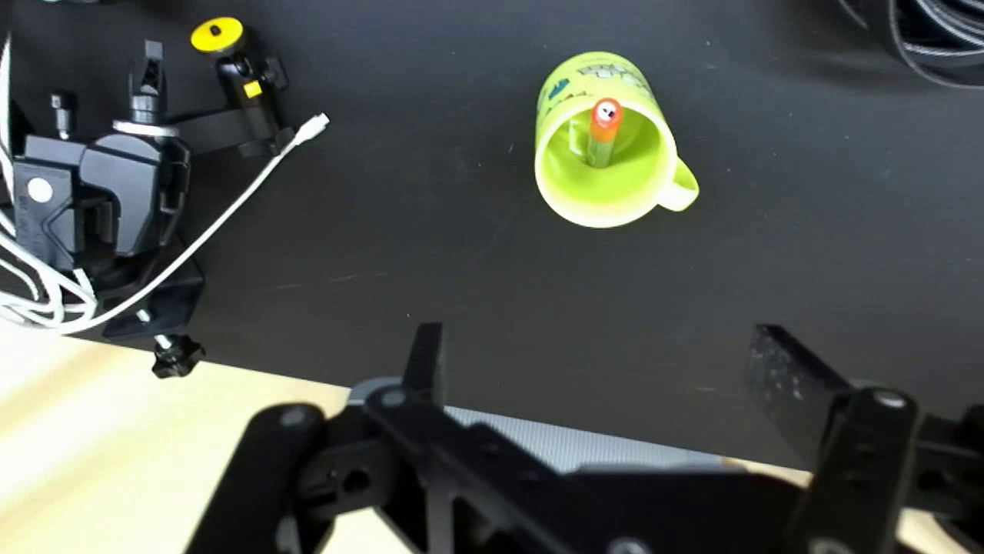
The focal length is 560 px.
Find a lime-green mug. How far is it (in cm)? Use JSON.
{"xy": [606, 197], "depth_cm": 39.3}
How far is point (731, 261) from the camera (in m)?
0.500
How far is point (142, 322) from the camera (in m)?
0.504
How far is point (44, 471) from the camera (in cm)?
64.7
